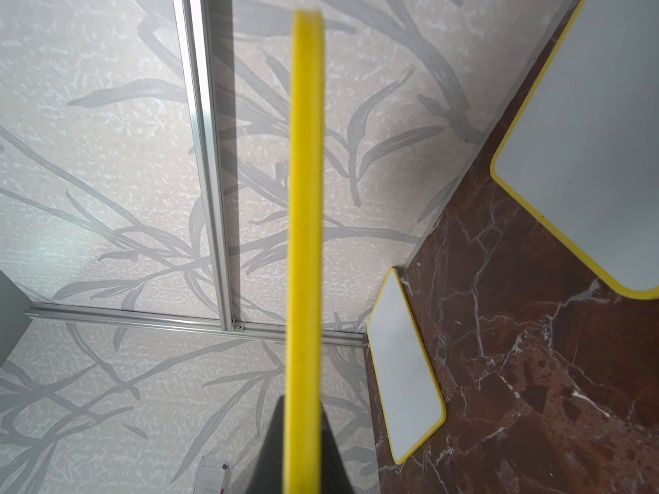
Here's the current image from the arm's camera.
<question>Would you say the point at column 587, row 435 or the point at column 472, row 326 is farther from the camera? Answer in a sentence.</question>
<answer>The point at column 472, row 326 is further away.</answer>
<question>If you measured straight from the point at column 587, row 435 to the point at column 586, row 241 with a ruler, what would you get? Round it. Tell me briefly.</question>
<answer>Estimated: 15 centimeters.</answer>
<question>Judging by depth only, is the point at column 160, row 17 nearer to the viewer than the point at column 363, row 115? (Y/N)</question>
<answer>Y.</answer>
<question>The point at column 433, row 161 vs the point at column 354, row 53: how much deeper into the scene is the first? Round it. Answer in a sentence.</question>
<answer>My estimate is 11 centimeters.</answer>
